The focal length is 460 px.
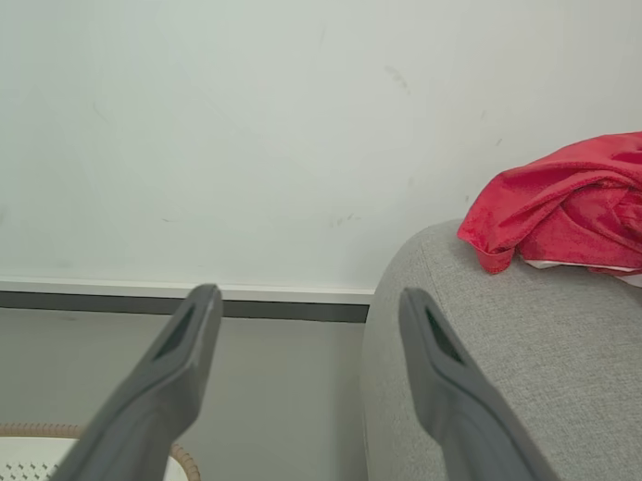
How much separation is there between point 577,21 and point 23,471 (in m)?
0.848

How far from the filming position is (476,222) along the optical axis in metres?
0.404

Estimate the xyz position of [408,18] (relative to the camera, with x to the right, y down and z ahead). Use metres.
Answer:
(0.111, -0.285, 0.598)

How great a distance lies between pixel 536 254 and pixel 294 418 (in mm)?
447

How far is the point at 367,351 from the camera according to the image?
520 millimetres

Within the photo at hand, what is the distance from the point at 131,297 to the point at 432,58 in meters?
0.635

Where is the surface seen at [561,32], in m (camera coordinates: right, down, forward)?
(0.312, -0.270, 0.599)

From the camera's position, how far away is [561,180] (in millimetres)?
360

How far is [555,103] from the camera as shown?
0.642 metres

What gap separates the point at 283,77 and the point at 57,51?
0.314 meters

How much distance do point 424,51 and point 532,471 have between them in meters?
0.632

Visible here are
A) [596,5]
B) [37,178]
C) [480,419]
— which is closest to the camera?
[480,419]

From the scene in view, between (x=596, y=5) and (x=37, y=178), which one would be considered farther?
(x=37, y=178)

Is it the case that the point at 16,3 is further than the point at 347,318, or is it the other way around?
the point at 347,318

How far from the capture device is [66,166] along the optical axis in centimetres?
70.8

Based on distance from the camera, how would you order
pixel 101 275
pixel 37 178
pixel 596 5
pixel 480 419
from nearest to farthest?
pixel 480 419 < pixel 596 5 < pixel 37 178 < pixel 101 275

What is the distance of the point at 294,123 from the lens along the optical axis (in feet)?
2.192

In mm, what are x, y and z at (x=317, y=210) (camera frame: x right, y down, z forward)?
(-7, -48, 734)

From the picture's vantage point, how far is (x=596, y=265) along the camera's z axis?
321 millimetres

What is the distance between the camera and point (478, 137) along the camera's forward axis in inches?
26.36

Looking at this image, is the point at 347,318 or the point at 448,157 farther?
the point at 347,318

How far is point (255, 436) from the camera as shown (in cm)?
62.0

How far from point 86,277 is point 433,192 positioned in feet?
2.043
